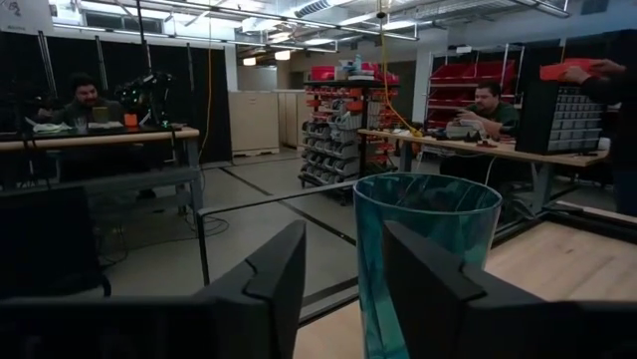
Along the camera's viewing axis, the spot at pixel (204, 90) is 388 cm out.
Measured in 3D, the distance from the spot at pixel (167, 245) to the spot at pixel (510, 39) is 447 cm.
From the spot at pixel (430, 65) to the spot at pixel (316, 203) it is 267 cm.
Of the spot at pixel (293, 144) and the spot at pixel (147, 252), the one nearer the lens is the spot at pixel (147, 252).
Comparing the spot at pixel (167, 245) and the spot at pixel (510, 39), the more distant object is the spot at pixel (510, 39).
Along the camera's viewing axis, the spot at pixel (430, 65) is 433 cm out.
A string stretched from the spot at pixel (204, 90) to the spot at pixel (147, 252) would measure 237 cm.
